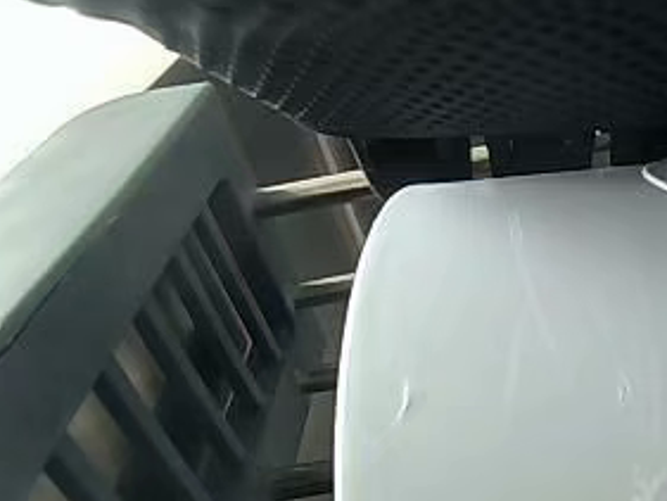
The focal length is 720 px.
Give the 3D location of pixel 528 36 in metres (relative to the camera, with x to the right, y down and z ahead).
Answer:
(0.022, -0.025, 0.079)

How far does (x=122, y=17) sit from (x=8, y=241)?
4.8cm

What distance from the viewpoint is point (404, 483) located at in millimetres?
92

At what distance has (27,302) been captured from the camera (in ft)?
0.364

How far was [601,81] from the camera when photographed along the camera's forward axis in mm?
86

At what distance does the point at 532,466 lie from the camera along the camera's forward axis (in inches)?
3.44

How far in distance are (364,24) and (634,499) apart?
6.4 cm

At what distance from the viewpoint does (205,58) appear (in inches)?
3.53

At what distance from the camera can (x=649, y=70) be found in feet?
0.269

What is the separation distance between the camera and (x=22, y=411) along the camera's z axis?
109 millimetres

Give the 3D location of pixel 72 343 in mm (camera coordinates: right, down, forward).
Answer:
(-35, 13, 116)

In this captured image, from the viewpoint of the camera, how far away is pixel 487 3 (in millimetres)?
75

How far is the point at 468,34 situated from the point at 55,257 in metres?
0.069

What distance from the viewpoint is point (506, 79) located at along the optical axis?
3.46 inches

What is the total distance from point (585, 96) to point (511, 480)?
0.050 meters

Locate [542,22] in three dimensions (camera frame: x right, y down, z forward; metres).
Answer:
(0.023, -0.026, 0.077)
